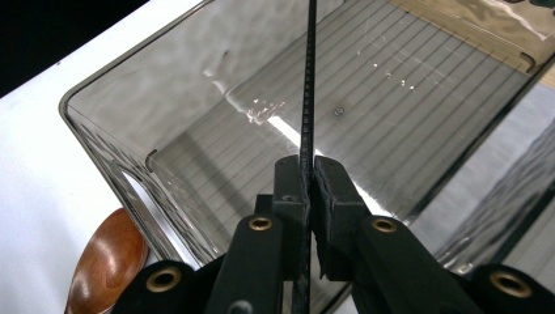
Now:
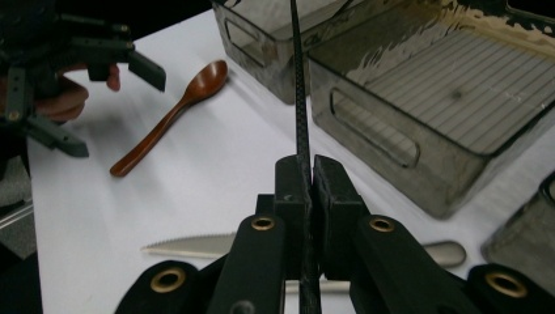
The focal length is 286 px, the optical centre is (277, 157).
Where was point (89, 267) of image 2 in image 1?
out of view
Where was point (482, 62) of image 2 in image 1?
out of view
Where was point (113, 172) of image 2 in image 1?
out of view
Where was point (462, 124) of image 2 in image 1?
out of view
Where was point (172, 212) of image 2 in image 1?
out of view
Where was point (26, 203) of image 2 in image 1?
out of view
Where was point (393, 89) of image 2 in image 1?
hidden
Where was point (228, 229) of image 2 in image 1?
out of view
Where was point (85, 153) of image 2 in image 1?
out of view
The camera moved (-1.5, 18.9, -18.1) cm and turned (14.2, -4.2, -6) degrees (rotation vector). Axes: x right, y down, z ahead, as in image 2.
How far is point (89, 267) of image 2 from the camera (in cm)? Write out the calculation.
Match in image 1: out of view, so can't triangulate
Estimated depth: about 22.6 cm
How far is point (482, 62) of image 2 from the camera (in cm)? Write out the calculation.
Match in image 1: out of view, so can't triangulate
Estimated depth: about 30.9 cm
